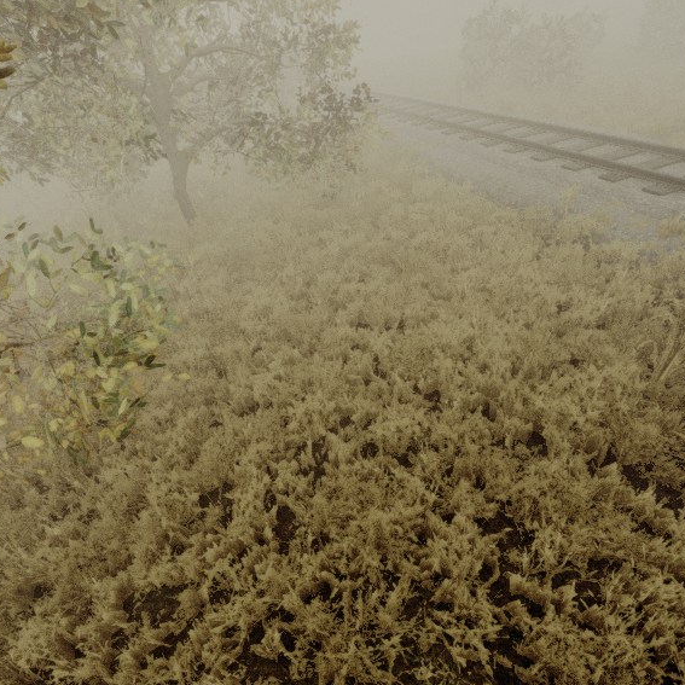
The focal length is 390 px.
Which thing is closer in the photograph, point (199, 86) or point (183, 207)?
point (183, 207)

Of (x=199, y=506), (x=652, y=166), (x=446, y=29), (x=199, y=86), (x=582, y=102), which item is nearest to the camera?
(x=199, y=506)

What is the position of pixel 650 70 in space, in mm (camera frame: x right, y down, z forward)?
(14082, -12428, 18622)

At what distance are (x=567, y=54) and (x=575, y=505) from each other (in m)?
20.1

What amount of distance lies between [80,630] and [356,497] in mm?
2711

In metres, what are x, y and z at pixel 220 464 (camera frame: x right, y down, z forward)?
(-1.42, 1.42, 4.38)

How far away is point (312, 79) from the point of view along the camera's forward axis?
29.9 feet

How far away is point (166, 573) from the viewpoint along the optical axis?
3.59 meters

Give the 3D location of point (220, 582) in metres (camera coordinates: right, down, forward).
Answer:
(-1.23, 2.42, 3.77)

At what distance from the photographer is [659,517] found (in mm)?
3692

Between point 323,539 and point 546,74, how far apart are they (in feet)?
71.2

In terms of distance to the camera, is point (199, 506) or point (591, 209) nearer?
point (199, 506)

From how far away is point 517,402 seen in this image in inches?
173

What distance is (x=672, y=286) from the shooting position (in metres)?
6.23

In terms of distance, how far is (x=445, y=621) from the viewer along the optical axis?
10.3 feet

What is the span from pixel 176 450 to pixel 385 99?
20.7m

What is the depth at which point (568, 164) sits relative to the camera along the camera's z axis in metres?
9.59

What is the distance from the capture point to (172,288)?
8.12 metres

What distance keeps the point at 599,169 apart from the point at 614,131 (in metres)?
4.22

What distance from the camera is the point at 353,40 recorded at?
9.13 m

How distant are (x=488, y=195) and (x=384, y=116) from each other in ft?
30.6

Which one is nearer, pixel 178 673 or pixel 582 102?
pixel 178 673

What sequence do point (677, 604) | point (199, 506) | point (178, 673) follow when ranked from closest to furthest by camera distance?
point (178, 673), point (677, 604), point (199, 506)
